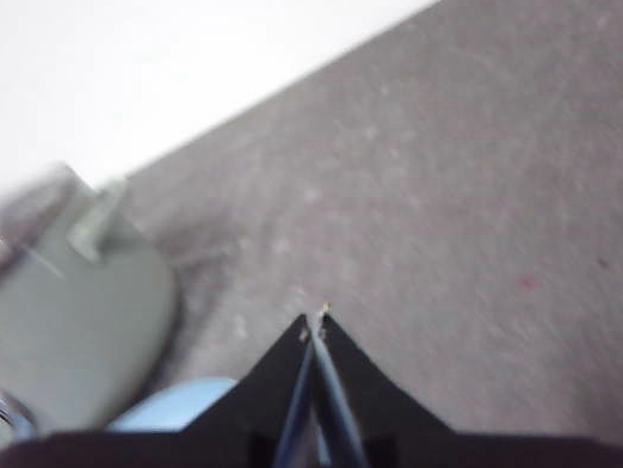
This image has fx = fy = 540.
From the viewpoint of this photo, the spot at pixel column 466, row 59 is 20 inches away.
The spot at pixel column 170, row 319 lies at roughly 16 inches from the camera.
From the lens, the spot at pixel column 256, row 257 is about 18 inches away.
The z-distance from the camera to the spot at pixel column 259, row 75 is 30 inches.
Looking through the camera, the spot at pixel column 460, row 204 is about 14 inches away.
